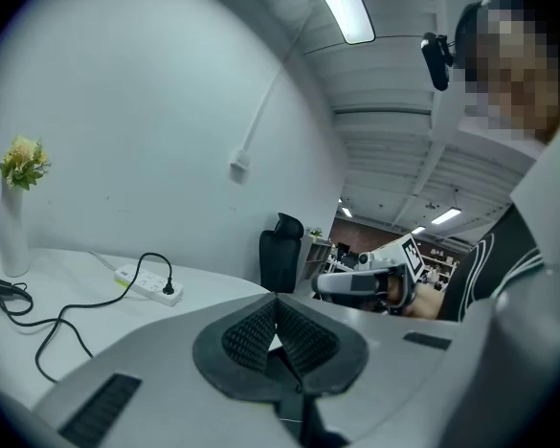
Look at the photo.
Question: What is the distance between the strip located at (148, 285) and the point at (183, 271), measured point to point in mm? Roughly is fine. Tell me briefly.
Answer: That's roughly 230 mm.

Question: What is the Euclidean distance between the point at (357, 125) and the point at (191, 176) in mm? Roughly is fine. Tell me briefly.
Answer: Around 1735 mm, point to point.

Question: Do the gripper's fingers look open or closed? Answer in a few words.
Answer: Closed, or nearly closed.

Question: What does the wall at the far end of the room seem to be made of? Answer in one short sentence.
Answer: It seems to be made of reddish-brown brick.

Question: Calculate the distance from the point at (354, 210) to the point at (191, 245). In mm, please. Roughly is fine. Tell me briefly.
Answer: That's roughly 4636 mm.

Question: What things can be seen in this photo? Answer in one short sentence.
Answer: There is a gripper, a white table with a power strip and black cord, a vase of flowers, a black chair, ceiling lights and a person with a blurred face.

